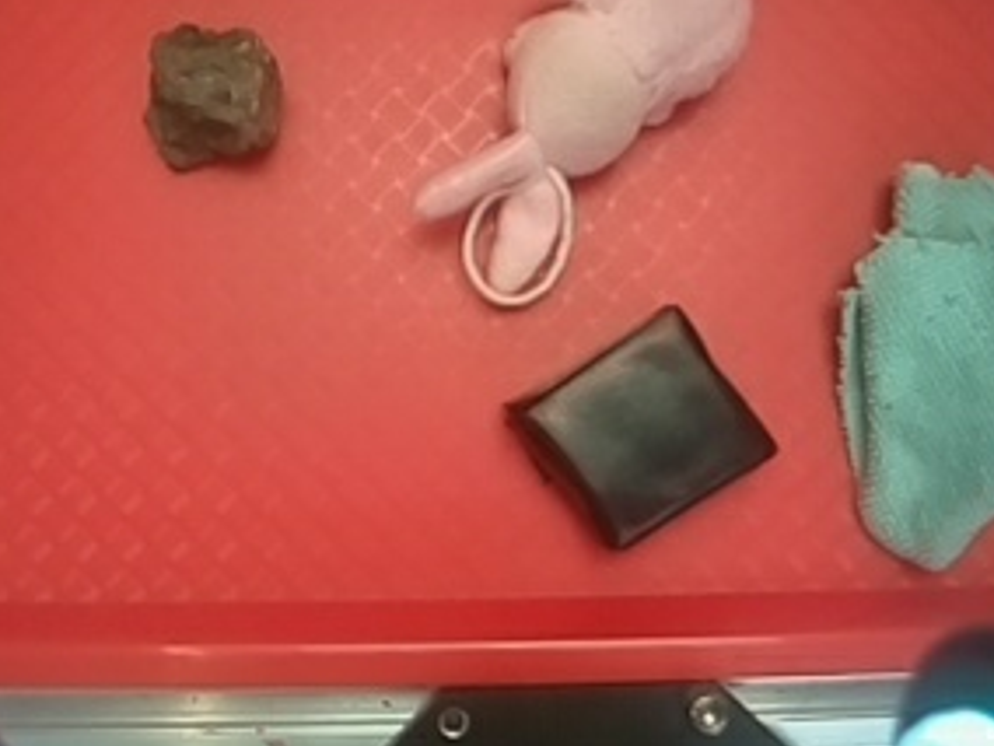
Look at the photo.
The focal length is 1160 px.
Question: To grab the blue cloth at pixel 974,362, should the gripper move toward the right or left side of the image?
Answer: Right

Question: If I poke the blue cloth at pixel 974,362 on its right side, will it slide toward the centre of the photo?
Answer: Yes

